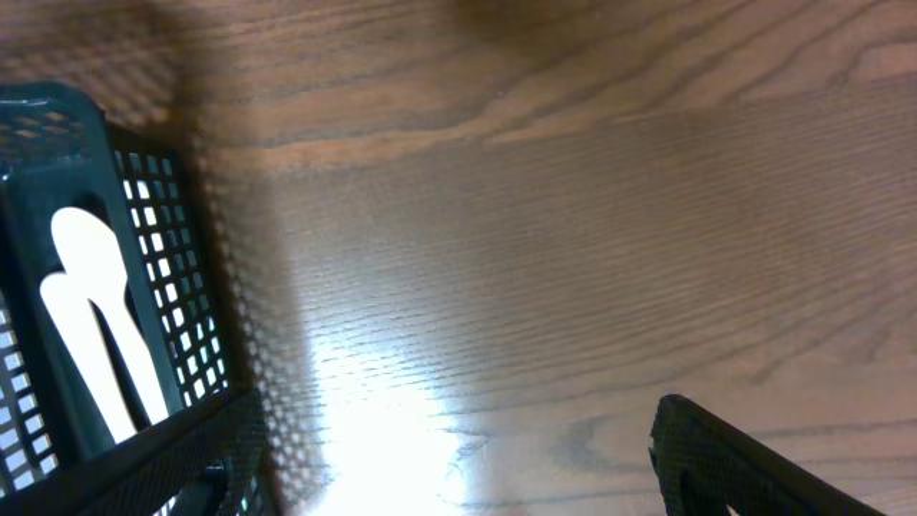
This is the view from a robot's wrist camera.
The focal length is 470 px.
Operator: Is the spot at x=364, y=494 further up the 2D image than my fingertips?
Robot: no
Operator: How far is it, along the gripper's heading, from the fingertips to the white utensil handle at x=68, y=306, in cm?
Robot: 14.7 centimeters
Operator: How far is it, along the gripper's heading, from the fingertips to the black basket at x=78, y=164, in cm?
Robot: 17.6 centimeters
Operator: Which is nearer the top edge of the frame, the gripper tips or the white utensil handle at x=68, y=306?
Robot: the white utensil handle at x=68, y=306
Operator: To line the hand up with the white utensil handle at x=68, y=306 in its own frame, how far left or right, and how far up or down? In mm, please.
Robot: left 215 millimeters / down 60 millimeters
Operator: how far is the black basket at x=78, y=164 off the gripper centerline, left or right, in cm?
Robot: left 20.7 centimeters
